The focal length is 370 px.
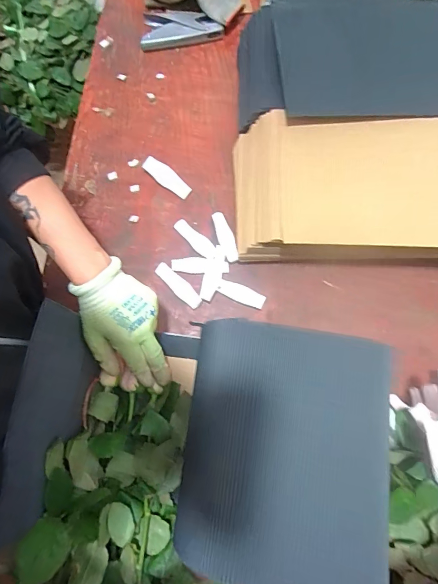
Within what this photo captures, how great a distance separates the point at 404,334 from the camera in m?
0.568

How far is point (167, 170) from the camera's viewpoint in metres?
0.627

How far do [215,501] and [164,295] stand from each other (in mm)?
335

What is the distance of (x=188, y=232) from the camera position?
0.605 m

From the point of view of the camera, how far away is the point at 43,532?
1.177ft

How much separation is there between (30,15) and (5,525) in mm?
1358

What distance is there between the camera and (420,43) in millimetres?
634

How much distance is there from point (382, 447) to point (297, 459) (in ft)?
0.249

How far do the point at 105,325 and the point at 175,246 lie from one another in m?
0.224

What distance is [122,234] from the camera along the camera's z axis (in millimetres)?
613

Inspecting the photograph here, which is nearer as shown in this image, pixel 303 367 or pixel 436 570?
pixel 303 367

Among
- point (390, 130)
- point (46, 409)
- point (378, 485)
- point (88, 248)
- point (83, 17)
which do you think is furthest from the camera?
point (83, 17)

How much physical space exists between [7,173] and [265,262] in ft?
1.209

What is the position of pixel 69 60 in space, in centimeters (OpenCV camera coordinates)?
(-43.6, -67.5, 106.7)

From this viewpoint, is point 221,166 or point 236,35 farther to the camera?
point 236,35

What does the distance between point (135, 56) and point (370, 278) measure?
1.957 ft

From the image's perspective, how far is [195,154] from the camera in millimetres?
645

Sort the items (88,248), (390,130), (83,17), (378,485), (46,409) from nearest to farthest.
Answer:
(378,485), (46,409), (88,248), (390,130), (83,17)

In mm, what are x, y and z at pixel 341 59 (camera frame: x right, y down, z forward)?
(220, -419, 660)

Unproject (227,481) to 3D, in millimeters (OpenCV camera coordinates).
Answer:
(8, 164, 318)

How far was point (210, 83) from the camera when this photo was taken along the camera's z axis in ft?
2.258

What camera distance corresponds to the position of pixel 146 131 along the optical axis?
26.15 inches

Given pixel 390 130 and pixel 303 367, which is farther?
pixel 390 130
